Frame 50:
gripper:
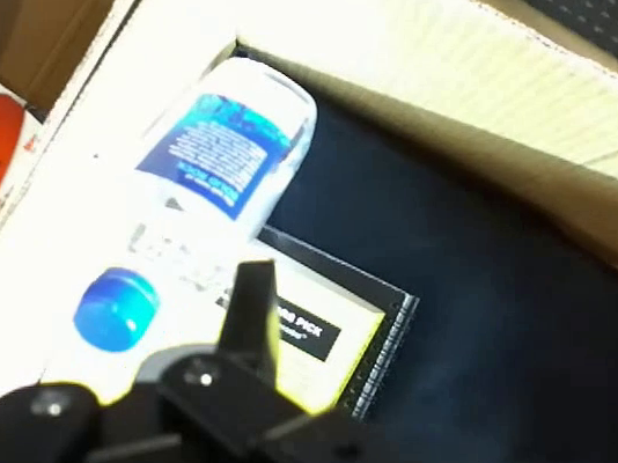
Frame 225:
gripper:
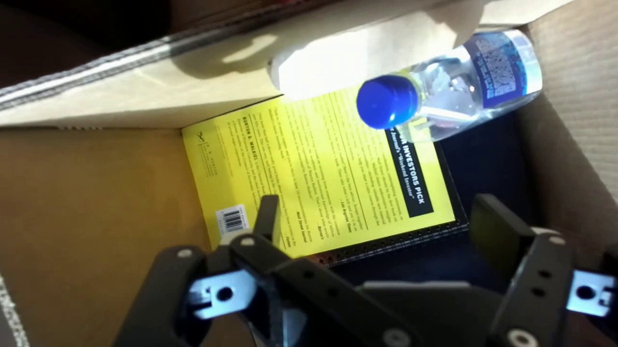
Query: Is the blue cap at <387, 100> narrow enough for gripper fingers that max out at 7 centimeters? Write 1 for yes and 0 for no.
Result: 1
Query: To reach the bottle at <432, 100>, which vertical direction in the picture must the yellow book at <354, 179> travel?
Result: up
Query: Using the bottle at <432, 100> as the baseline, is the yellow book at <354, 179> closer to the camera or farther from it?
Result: farther
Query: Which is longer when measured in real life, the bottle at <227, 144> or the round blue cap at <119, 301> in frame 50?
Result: the bottle
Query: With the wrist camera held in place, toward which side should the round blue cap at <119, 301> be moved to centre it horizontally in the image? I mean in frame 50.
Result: right
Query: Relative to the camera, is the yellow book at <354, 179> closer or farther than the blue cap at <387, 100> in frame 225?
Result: farther
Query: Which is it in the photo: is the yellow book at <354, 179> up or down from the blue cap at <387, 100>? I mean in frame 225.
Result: down
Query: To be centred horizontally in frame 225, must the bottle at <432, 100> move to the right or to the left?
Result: left
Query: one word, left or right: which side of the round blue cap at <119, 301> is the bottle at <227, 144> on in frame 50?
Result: right
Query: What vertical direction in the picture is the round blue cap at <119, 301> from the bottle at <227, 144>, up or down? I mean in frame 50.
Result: down
